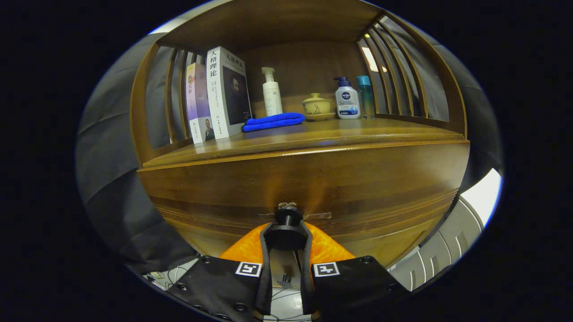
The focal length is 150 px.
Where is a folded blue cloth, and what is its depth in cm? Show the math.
Position in the image: (274, 120)
Edges: (243, 126), (304, 116)
Size in pixels = √((304 − 243)² + (126 − 116)²) = 62 px
Real size ≈ 13.0 cm
Depth = focal length × real size ÷ size in pixels = 150 × 13.0 ÷ 62 = 31.5 cm
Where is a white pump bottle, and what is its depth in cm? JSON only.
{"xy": [272, 92], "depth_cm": 32.1}
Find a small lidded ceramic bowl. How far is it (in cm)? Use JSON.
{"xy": [316, 106], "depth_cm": 31.1}
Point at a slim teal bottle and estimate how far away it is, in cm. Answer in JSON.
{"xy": [365, 95], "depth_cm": 29.0}
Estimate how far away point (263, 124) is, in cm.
29.0
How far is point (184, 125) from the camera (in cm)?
27.8
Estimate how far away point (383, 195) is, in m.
0.12
